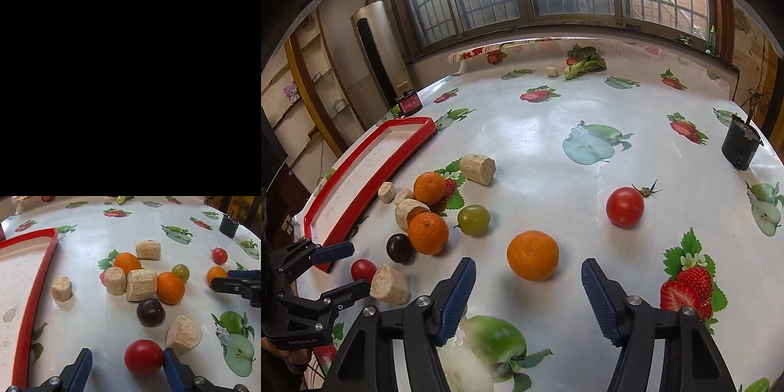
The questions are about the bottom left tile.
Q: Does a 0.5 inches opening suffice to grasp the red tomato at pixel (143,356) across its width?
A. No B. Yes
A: A. No
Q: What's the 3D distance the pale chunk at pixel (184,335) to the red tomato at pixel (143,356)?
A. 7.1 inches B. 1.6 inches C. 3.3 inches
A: B. 1.6 inches
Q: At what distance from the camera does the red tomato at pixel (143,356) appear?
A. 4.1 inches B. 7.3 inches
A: A. 4.1 inches
